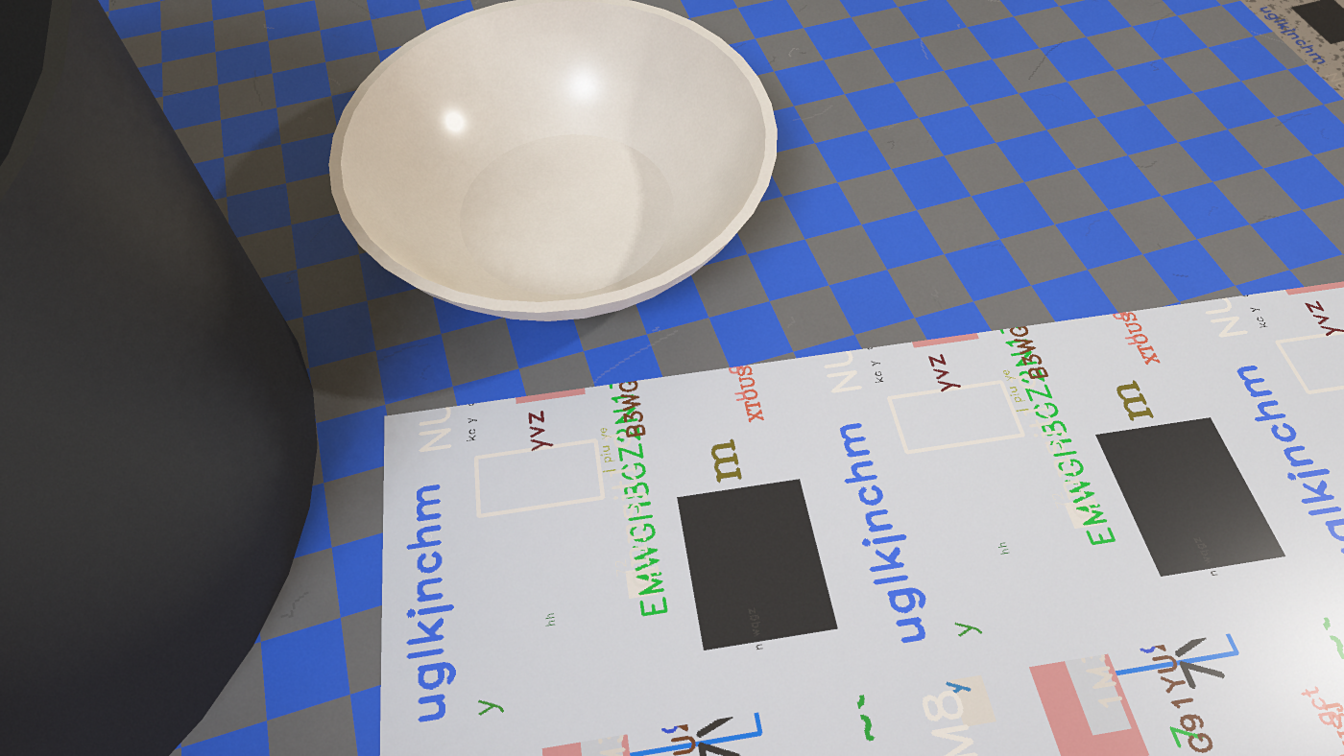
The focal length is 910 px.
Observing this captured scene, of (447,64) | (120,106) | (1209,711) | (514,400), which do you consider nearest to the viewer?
(120,106)

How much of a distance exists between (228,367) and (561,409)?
8.0cm

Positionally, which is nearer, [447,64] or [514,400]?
[514,400]

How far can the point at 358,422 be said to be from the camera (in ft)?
0.76

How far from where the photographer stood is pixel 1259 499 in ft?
0.71

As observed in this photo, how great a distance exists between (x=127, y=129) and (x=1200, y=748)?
0.765 ft

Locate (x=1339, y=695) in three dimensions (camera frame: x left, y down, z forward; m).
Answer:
(-0.141, 0.067, 0.193)

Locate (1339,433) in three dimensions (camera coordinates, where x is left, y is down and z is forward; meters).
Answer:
(-0.165, 0.014, 0.226)

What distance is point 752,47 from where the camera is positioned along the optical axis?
1.009 ft

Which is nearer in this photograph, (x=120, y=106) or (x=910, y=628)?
(x=120, y=106)

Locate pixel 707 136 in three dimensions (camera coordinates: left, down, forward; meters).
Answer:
(-0.010, -0.070, 0.264)

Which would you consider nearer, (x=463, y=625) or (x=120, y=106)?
(x=120, y=106)

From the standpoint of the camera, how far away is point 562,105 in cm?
28.0

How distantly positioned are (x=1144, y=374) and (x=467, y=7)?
0.816ft

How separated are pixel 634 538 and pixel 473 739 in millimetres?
55

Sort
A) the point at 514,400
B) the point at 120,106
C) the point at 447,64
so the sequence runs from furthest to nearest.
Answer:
the point at 447,64 > the point at 514,400 > the point at 120,106

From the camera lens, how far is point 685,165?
10.53 inches

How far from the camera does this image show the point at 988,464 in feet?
0.73

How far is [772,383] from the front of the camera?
23.6cm

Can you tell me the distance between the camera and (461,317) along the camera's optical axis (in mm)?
249

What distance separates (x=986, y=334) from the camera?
24.3 centimetres

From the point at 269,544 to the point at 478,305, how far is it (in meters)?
0.07

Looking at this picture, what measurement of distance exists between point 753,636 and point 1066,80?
21.2 centimetres
